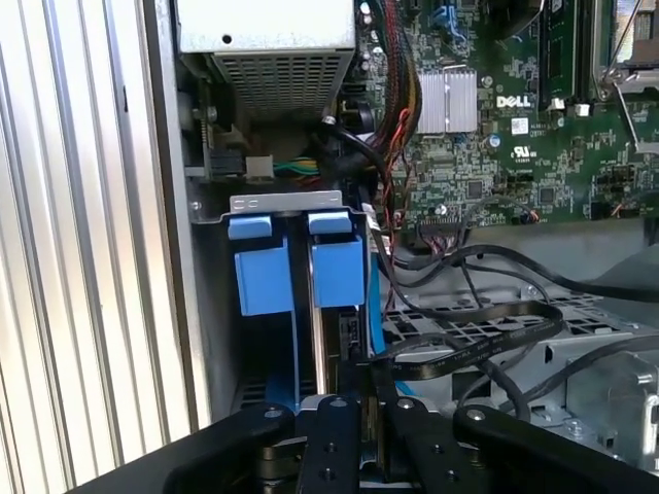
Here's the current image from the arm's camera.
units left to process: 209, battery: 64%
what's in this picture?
A black gripper reaches into an open Dell computer case with a green circuit board, bundled cables and blue plastic drive-bay parts, next to a ridged metal surface.
Am I right that the point @ (339, 271) is closer to the camera than the spot at (53, 28), or not? Return a boolean.
true
Based on this photo, what's the distance between the spot at (549, 376) and the spot at (96, 65), in cm? Round it. Spell it out.
thirty-seven centimetres
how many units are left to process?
209 units
What's the length of the vector from the spot at (400, 25) to the spot at (131, 167), in cm? Round it. Spell it out.
twenty-one centimetres
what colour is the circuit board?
The circuit board is green.
Please give distance of the point @ (339, 271) from the spot at (534, 353). Report lengths in cm. Round it. Spell it out.
fifteen centimetres
